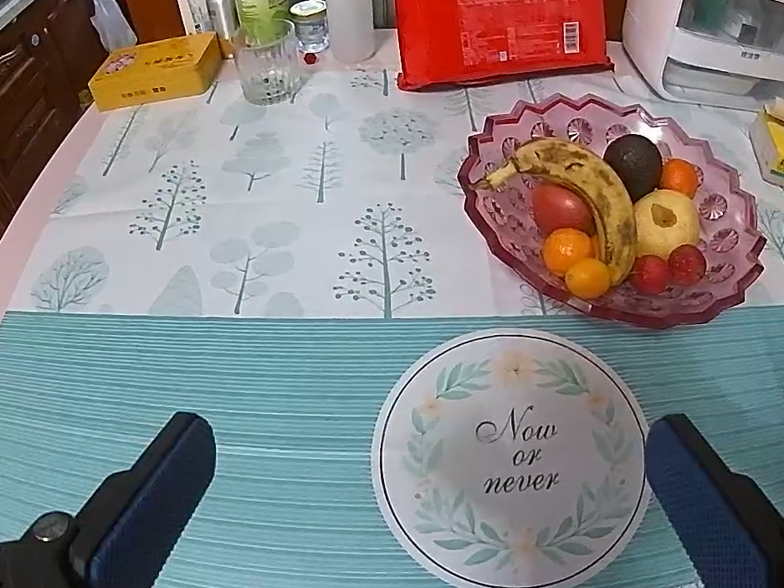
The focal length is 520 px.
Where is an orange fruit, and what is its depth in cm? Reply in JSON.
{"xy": [568, 246], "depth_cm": 39.1}
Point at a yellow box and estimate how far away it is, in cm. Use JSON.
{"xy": [177, 65], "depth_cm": 59.1}
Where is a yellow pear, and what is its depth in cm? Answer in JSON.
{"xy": [666, 216], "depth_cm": 41.0}
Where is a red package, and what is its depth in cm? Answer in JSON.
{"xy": [475, 19], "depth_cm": 55.2}
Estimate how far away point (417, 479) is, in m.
0.333
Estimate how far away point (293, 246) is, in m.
0.458
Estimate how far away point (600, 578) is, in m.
0.286
